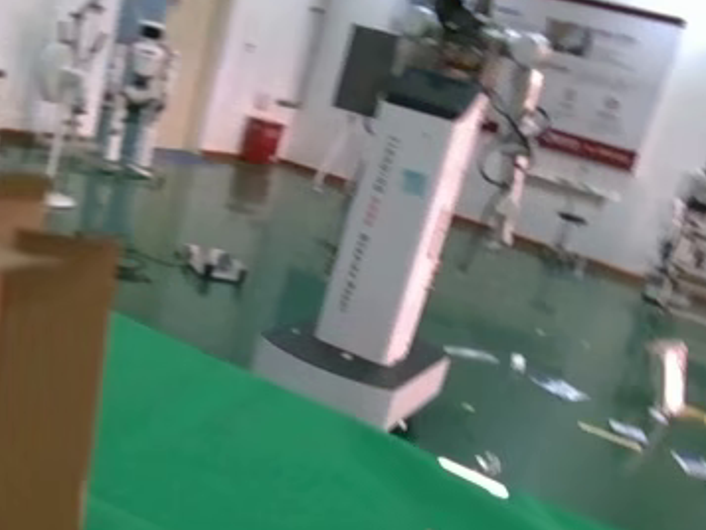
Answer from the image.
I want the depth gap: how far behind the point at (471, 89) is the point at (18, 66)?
2.90 m
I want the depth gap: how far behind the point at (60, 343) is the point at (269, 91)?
7.05 m
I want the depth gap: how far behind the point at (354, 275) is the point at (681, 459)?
0.71 m
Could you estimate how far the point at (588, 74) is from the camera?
7.04 m
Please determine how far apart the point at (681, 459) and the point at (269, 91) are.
5.30 m
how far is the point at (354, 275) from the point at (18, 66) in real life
3.95 m
